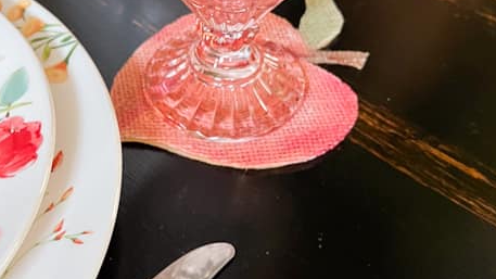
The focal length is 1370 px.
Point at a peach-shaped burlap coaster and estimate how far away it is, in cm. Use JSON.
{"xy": [250, 153], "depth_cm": 45.1}
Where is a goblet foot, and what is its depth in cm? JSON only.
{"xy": [225, 92], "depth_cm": 46.8}
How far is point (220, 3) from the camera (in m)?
0.45
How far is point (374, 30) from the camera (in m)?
0.51
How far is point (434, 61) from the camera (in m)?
0.50
